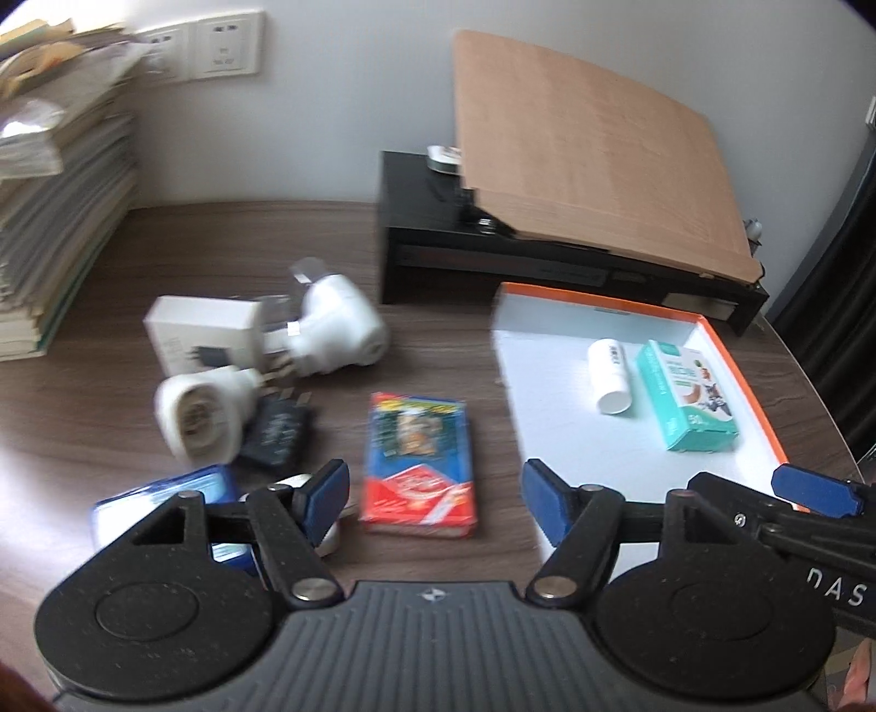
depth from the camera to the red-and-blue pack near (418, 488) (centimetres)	22
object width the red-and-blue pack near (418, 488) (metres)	0.06
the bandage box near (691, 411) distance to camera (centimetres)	28
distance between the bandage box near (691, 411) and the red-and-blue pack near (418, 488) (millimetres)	222
